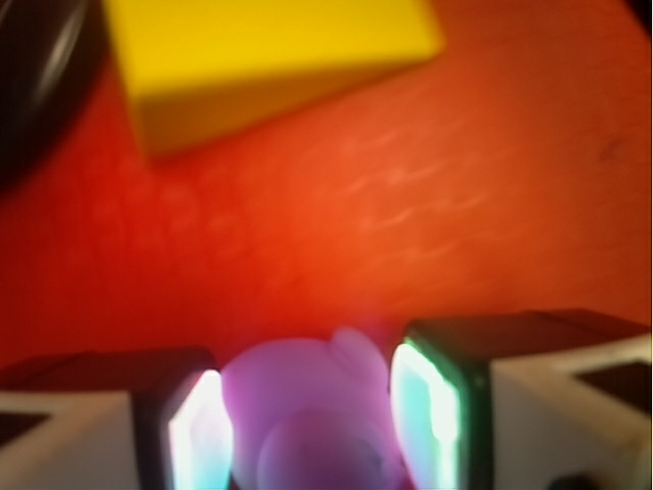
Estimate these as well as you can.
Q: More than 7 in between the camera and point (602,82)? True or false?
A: false
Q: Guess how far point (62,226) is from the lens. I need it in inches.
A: 3.1 in
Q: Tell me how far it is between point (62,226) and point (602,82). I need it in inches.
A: 6.2 in
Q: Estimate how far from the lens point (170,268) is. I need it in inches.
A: 3.2 in
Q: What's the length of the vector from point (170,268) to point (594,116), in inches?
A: 5.0 in
